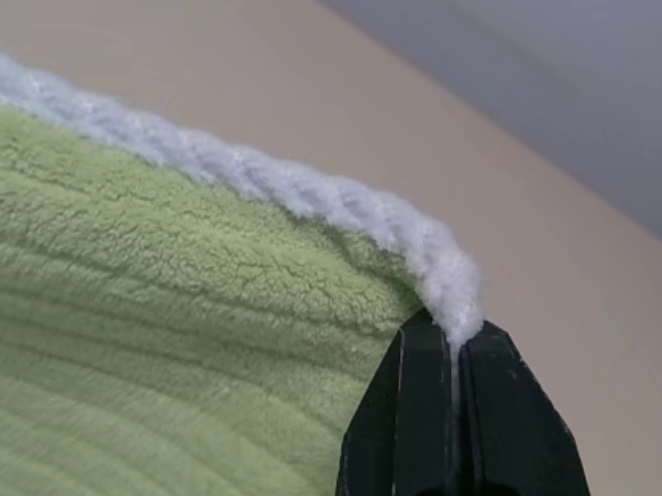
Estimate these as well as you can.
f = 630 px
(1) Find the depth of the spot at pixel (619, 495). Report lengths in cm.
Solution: 41.6 centimetres
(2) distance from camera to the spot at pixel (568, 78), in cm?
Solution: 119.9 centimetres
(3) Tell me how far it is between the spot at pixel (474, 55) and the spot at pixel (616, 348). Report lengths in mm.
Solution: 796 millimetres
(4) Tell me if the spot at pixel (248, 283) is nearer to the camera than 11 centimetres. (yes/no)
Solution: no
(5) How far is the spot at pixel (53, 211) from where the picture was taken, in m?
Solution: 0.144 metres
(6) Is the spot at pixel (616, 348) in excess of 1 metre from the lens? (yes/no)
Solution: no
